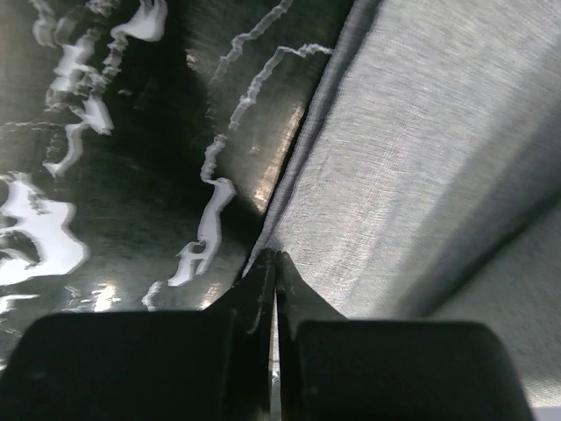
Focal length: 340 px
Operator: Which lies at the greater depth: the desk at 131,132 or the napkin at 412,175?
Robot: The napkin
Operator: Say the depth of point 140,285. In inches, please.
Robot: Approx. 5.3 inches
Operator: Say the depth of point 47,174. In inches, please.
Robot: Approx. 3.8 inches
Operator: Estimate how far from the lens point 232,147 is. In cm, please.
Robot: Approx. 11.7 centimetres
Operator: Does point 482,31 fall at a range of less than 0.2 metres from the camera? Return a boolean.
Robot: True
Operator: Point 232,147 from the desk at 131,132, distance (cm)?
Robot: Approx. 3.2 centimetres
